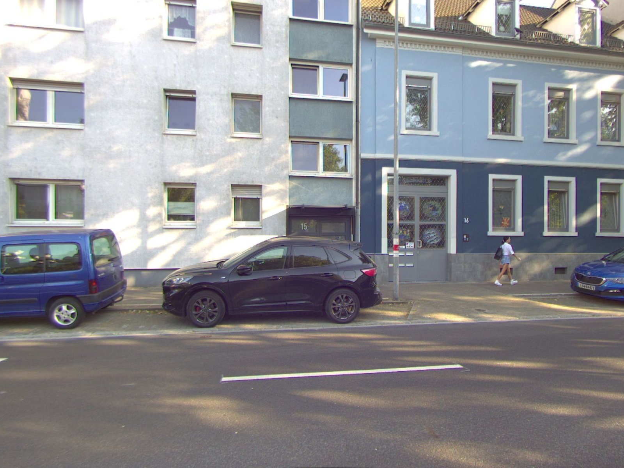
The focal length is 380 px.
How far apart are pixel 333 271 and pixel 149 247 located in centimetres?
678

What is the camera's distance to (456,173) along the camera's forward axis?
43.4 ft

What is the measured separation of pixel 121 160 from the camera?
463 inches

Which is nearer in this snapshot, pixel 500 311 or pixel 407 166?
pixel 500 311

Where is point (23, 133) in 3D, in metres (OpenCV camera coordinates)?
(-8.24, -2.77, 11.44)

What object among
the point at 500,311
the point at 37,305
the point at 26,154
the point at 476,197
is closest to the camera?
the point at 37,305

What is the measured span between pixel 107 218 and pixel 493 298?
11202 millimetres

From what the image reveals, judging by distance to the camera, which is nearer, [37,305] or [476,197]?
[37,305]

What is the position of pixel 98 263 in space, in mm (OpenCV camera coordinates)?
(-4218, 562, 7832)

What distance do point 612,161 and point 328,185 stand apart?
11080 mm

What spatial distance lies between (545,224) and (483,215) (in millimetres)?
2747

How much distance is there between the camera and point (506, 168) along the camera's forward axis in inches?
535

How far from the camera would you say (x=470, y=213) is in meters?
13.3

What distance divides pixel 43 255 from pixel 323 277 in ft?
20.4

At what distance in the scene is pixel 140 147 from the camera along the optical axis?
1182 cm

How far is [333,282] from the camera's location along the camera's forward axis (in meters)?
7.70

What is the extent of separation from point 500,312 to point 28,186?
13.5 m

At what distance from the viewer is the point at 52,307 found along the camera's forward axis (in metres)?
7.41

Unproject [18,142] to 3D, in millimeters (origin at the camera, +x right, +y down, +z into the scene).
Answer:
(-8352, -2524, 11411)

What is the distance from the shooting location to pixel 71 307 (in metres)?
7.39

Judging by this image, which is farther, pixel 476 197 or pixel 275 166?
pixel 476 197

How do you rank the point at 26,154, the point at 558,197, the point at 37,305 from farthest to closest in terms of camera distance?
the point at 558,197 > the point at 26,154 > the point at 37,305

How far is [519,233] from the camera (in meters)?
13.6
